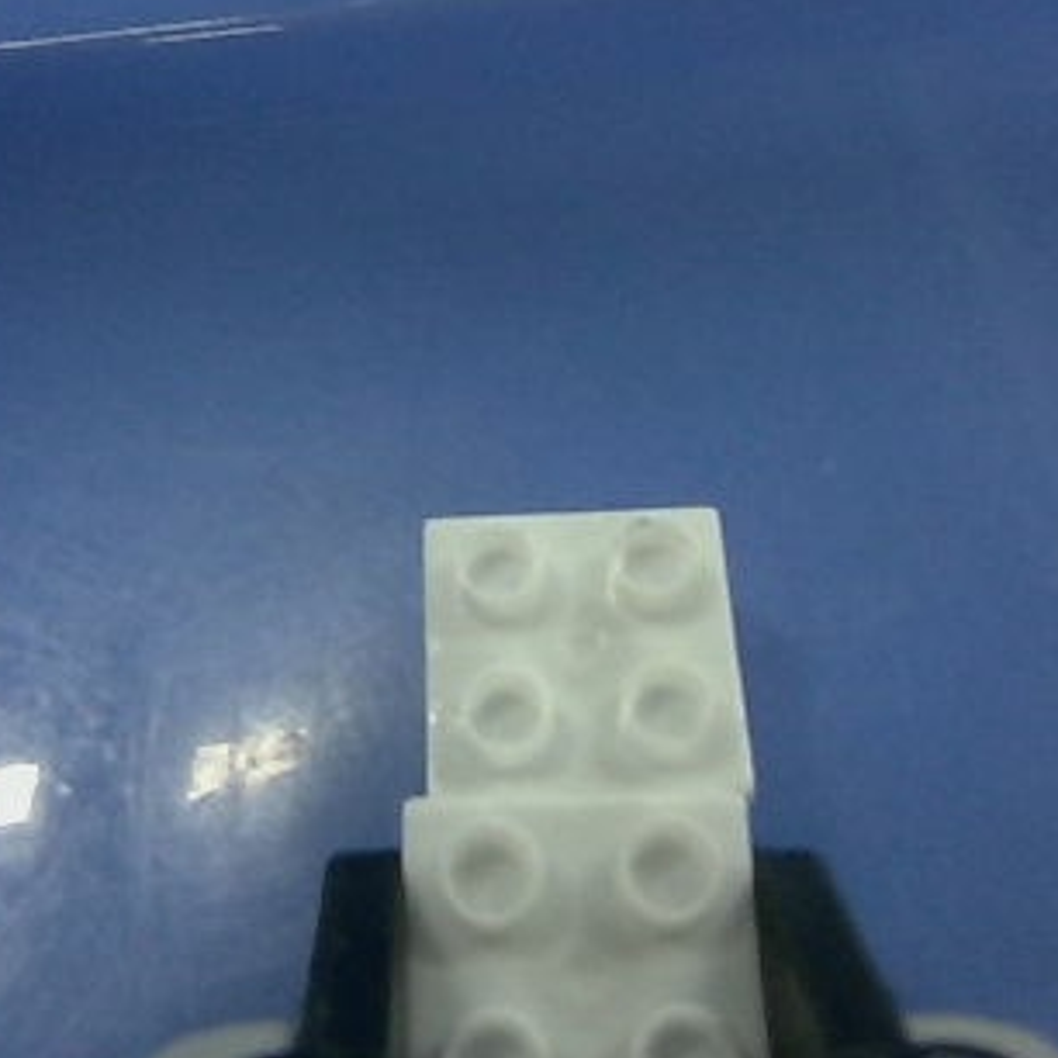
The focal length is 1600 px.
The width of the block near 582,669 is 0.031 metres.
